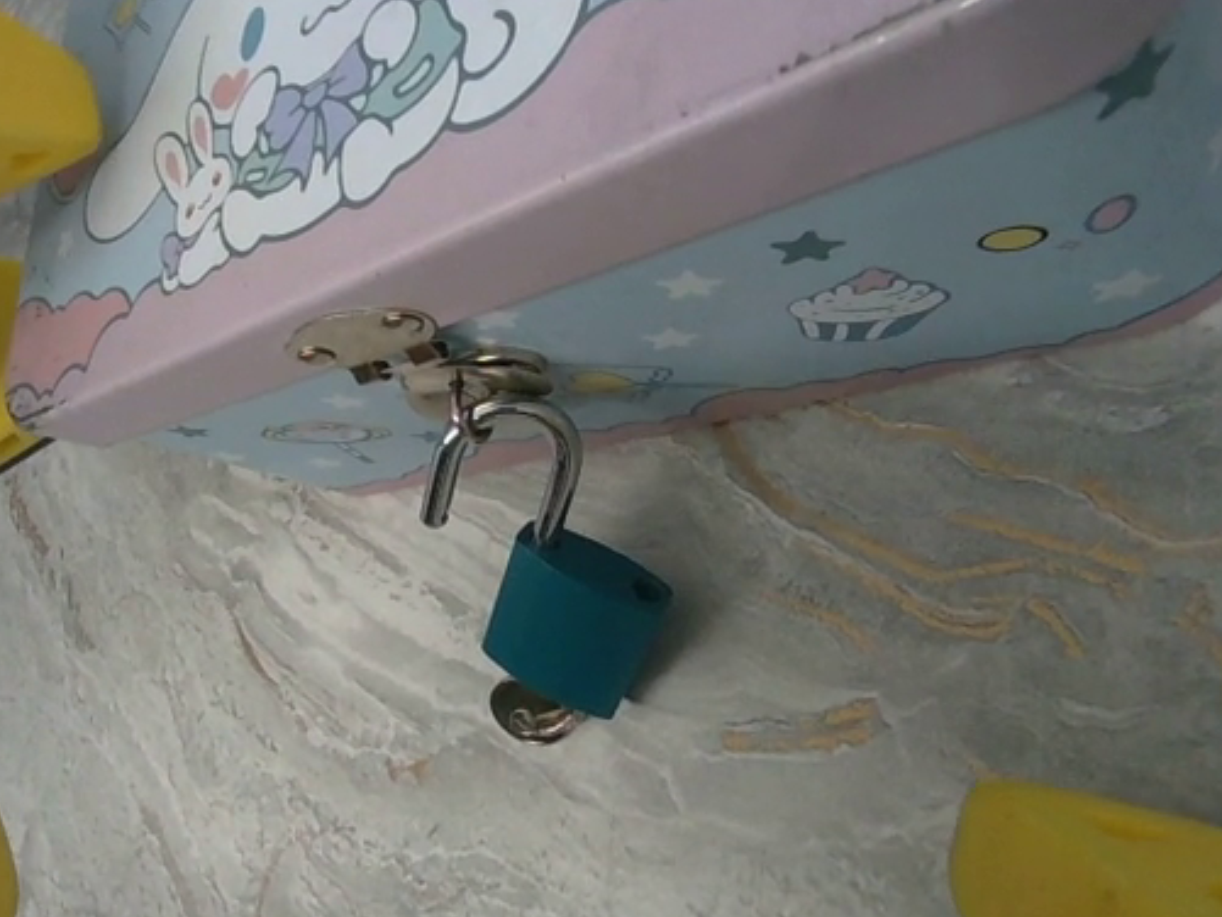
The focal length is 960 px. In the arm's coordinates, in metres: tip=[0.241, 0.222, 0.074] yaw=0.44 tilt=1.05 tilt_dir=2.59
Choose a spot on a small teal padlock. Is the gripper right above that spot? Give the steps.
Small teal padlock: at (576, 618)
Spot straight below the gripper: (774, 833)
Offset right in the picture ~ -0.016 m
Offset up in the picture ~ 0.030 m
Picture right, in the arm's axes = (cos(yaw), sin(yaw)) = (cos(0.44), sin(0.44)) = (0.905, 0.426)
Picture up, in the arm's axes = (-sin(yaw), cos(yaw)) = (-0.426, 0.905)
Move = offset right * picture right + offset up * picture up = -0.016 * (0.905, 0.426) + 0.030 * (-0.426, 0.905) = (-0.027, 0.020) m
New position = tip + move = (0.241, 0.222) + (-0.027, 0.020) = (0.214, 0.242) m
Distance to move = sqrt((-0.027)**2 + 0.020**2) = 0.034 m
Lined up (within 0.02 m)? 0.034 >= 0.02, so no
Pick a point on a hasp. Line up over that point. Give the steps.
Hasp: at (384, 359)
Spot straight below the gripper: (774, 833)
Offset right in the picture ~ -0.014 m
Offset up in the picture ~ 0.057 m
Picture right, in the arm's axes = (cos(yaw), sin(yaw)) = (cos(0.44), sin(0.44)) = (0.905, 0.426)
Picture up, in the arm's axes = (-sin(yaw), cos(yaw)) = (-0.426, 0.905)
Move = offset right * picture right + offset up * picture up = -0.014 * (0.905, 0.426) + 0.057 * (-0.426, 0.905) = (-0.037, 0.046) m
New position = tip + move = (0.241, 0.222) + (-0.037, 0.046) = (0.204, 0.268) m
Distance to move = sqrt((-0.037)**2 + 0.046**2) = 0.059 m
Lined up already (within 0.02 m)? 0.059 >= 0.02, so no
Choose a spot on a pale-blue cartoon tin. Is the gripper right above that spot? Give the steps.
Pale-blue cartoon tin: at (737, 110)
Spot straight below the gripper: (774, 833)
Offset right in the picture ~ 0.043 m (measured in the arm's xy plane; from this camera angle, the point appears left of the landing spot)
Offset up in the picture ~ 0.052 m
Picture right, in the arm's axes = (cos(yaw), sin(yaw)) = (cos(0.44), sin(0.44)) = (0.905, 0.426)
Picture up, in the arm's axes = (-sin(yaw), cos(yaw)) = (-0.426, 0.905)
Move = offset right * picture right + offset up * picture up = 0.043 * (0.905, 0.426) + 0.052 * (-0.426, 0.905) = (0.017, 0.065) m
New position = tip + move = (0.241, 0.222) + (0.017, 0.065) = (0.258, 0.287) m
Distance to move = sqrt(0.017**2 + 0.065**2) = 0.067 m
Lined up (within 0.02 m)? 0.067 >= 0.02, so no
